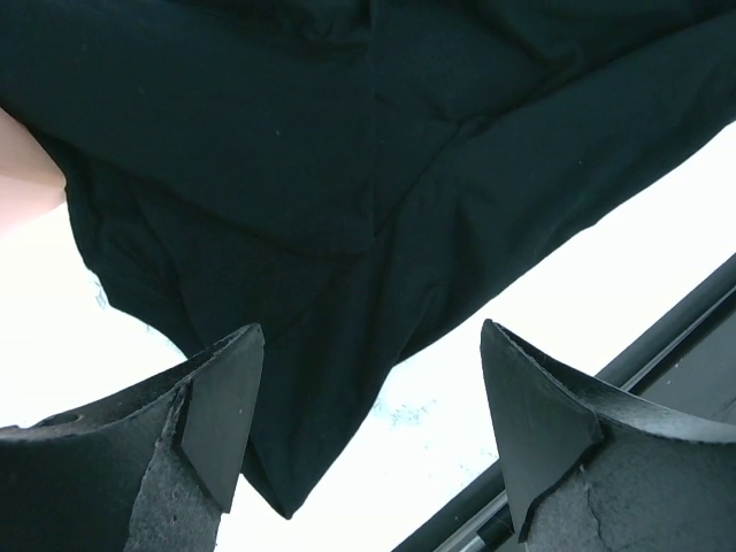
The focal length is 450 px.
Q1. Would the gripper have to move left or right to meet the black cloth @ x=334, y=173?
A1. left

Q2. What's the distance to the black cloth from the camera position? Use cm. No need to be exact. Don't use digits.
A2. twenty-eight centimetres

